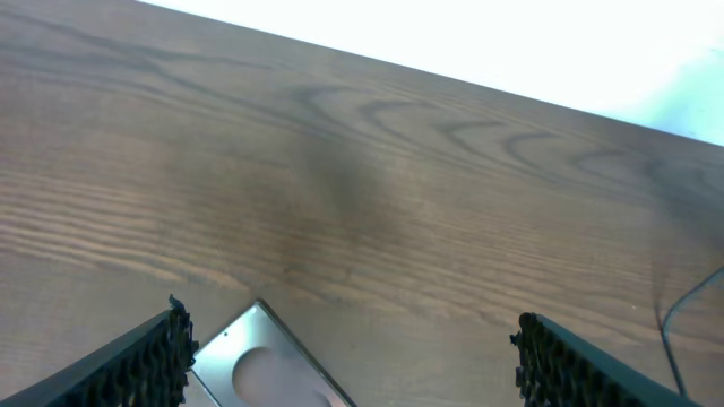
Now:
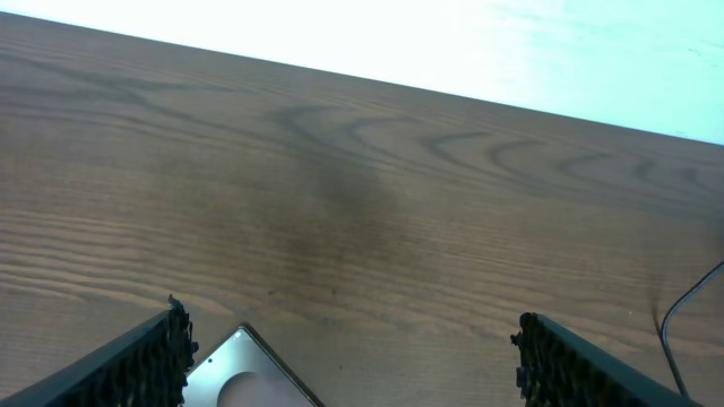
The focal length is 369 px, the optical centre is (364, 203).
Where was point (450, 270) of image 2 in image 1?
[462, 257]
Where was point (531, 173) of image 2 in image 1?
[544, 166]
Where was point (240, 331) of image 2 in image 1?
[255, 307]
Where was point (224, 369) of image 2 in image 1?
[239, 343]
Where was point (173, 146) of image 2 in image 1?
[190, 118]
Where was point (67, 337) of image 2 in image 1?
[84, 304]
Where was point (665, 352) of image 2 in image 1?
[665, 347]
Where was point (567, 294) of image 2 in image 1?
[574, 286]
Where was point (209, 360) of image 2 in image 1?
[225, 333]
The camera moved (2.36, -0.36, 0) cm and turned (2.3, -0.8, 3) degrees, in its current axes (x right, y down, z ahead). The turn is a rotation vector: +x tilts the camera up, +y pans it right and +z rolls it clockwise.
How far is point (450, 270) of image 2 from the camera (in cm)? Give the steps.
Match in image 1: (462, 257)
Lens distortion: small
With the camera's turn undone = (462, 257) rotated by (-2.3, 0.8, -3) degrees = (471, 267)
Shift in x = 471 − 450 = 21 px
Pixels from centre = 471 − 364 = 107 px
Depth = (focal length × move right − pixels from centre × move ahead) ÷ shift = (369 × 2.36 − 107 × 0) ÷ 21 = (870.84 − 0) ÷ 21 = 870.84 ÷ 21 = 41.5 cm
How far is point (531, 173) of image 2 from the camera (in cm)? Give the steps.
Match in image 1: (544, 166)
Lens distortion: small
With the camera's turn undone = (544, 166) rotated by (-2.3, 0.8, -3) degrees = (548, 171)
Shift in x = 548 − 531 = 17 px
Pixels from centre = 548 − 364 = 184 px
Depth = (focal length × move right − pixels from centre × move ahead) ÷ shift = (369 × 2.36 − 184 × 0) ÷ 17 = (870.84 − 0) ÷ 17 = 870.84 ÷ 17 = 51.2 cm
